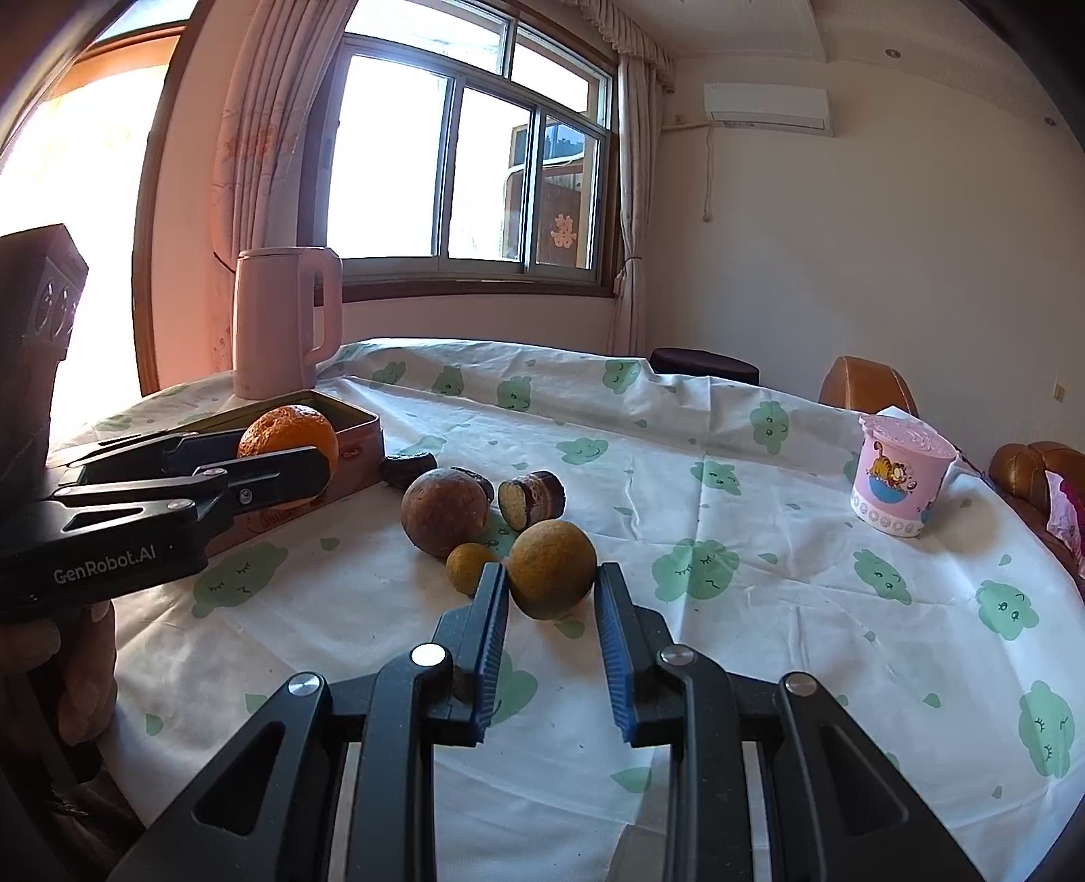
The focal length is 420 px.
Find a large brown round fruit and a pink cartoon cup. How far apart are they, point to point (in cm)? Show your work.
Large brown round fruit: pixel (551, 558), depth ≈ 11.2 cm
Pink cartoon cup: pixel (890, 448), depth ≈ 25.6 cm
Difference in the image plane ≈ 28.4 cm
Depth difference = 25.6 - 11.2 = 14.4 cm
Straight-line distance = √(difference in the image plane² + depth difference²) = √(28.4² + 14.4²) = 31.8 cm
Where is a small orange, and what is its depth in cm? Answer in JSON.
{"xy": [288, 427], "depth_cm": 14.2}
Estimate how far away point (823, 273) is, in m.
1.77
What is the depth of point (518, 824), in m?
0.10
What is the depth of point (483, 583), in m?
0.11
